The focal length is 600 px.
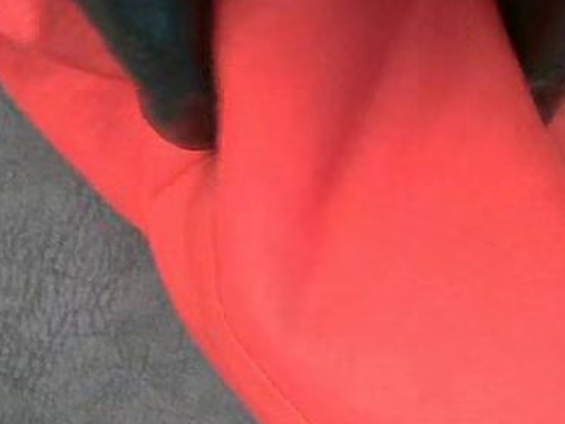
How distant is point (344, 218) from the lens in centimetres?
7.0

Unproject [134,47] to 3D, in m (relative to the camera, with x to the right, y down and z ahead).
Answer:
(-0.016, -0.017, 0.063)

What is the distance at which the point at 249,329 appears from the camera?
2.92 inches

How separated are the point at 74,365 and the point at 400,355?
157 mm

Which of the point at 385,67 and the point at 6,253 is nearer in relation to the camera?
the point at 385,67

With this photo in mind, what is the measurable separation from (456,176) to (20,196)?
6.05 inches

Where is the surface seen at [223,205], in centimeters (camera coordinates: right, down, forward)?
(-0.7, -0.1, 7.2)

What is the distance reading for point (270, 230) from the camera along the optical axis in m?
0.070

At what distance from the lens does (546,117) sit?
78mm

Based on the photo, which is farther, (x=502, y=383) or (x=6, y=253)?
(x=6, y=253)

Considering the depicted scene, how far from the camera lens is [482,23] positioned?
0.212 ft

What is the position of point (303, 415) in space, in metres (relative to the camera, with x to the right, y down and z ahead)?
(0.003, 0.026, 0.081)

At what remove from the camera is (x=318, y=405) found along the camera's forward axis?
3.00 inches

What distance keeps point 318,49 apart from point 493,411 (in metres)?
0.048

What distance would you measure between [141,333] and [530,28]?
0.566 ft

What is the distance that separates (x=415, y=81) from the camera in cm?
6.6

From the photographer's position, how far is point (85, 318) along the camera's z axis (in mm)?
200

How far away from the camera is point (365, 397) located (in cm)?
7.4

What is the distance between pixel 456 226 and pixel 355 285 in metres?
0.014

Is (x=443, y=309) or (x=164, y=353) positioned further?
(x=164, y=353)

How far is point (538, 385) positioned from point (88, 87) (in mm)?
93
